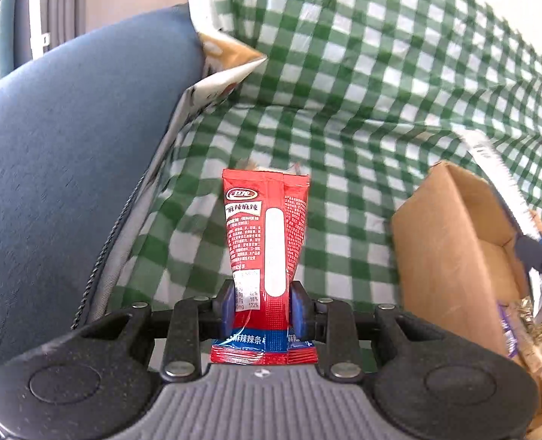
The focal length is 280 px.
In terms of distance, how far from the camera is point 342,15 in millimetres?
378

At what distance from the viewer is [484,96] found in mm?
443

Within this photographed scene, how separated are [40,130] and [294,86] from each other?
1.385 feet

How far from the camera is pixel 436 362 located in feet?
0.188

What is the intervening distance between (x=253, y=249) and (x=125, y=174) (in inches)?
6.34

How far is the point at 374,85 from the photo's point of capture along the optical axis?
0.446 metres

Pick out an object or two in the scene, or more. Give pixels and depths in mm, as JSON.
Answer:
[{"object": "open cardboard box", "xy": [450, 253], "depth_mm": 253}, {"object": "cushion", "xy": [114, 92], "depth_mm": 206}, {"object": "dark blue upholstered armrest", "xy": [63, 178], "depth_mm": 148}, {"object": "red snack pack", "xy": [267, 239], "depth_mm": 158}]

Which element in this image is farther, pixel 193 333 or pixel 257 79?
pixel 257 79

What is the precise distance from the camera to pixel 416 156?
1.770ft

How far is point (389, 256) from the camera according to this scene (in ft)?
1.188

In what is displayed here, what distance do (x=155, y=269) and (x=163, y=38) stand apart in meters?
0.297

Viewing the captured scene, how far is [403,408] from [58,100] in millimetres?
255

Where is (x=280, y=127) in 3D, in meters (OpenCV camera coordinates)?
(0.017, -0.167, 0.487)

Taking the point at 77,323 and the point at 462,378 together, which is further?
the point at 77,323

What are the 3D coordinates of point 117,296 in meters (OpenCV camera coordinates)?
(-0.130, 0.065, 0.207)

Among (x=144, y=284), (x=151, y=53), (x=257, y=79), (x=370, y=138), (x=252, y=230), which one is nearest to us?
(x=252, y=230)

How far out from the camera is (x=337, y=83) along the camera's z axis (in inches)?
17.59

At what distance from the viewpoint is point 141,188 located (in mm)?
291
